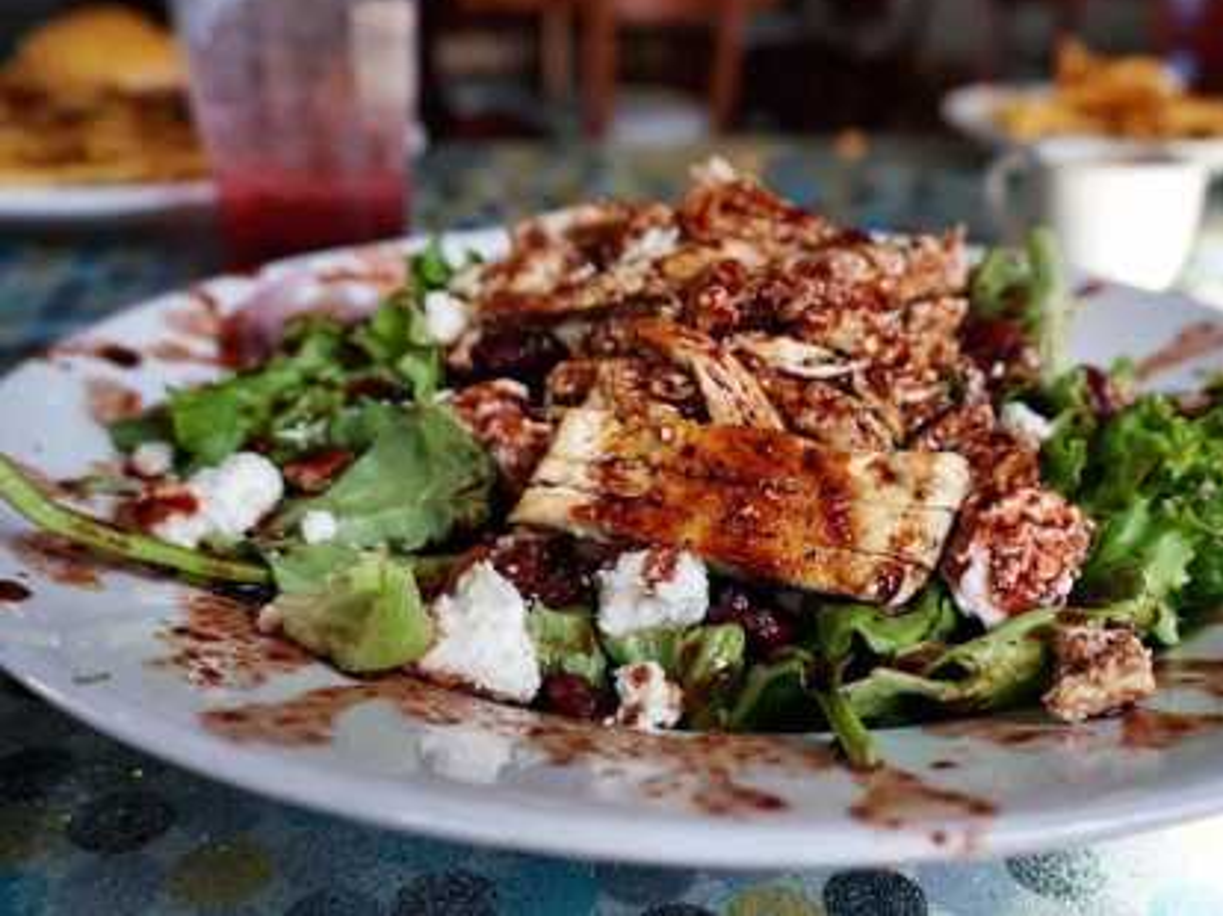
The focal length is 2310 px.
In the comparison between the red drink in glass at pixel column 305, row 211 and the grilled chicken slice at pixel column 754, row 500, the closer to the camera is the grilled chicken slice.
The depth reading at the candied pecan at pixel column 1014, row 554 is 18.4 inches.
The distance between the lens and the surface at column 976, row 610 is 18.4 inches.
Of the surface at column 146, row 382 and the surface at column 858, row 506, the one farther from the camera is the surface at column 146, row 382.
